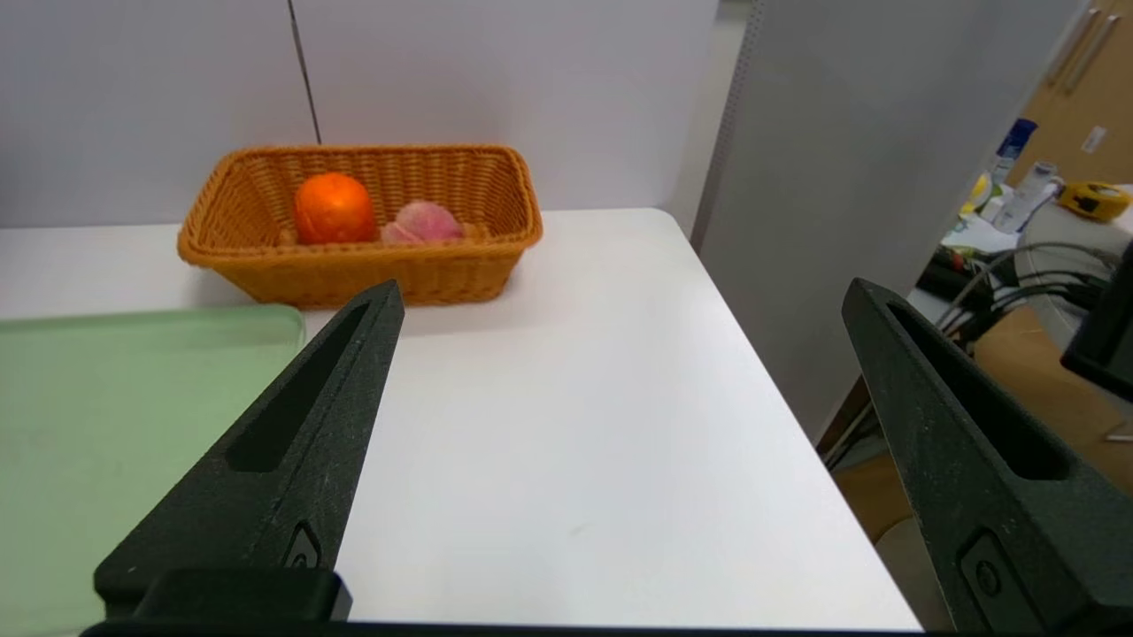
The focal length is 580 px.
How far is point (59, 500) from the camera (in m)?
0.366
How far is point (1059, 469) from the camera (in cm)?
7.5
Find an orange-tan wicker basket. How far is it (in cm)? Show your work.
Location: (354, 266)
Endpoints: (180, 229), (541, 225)
Apparent span = sqrt((541 - 180)^2 + (229 - 225)^2) = 361 px
Real span: about 28.7 cm
Distance = focal length * real span / apparent span = 580 * 28.7 / 361 = 46.1 cm
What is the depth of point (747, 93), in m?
0.691
